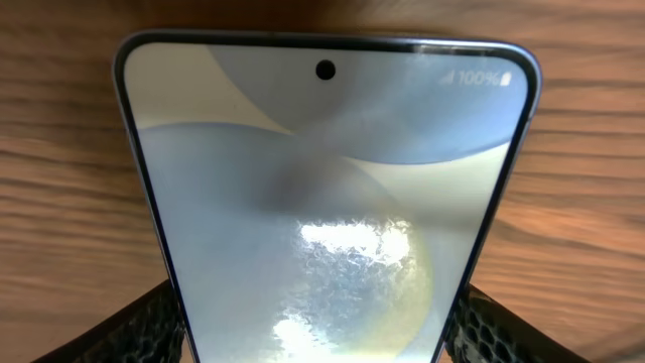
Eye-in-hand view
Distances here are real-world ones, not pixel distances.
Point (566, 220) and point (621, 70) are 4.6 cm apart.
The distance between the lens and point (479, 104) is 6.0 cm.
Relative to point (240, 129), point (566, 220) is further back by 3.8 cm.
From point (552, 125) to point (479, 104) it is 3.8 cm.
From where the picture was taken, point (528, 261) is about 11.2 cm away.
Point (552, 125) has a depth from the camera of 8.3 cm.
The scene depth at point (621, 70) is 7.6 cm.
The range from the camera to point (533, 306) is 12.6 cm.
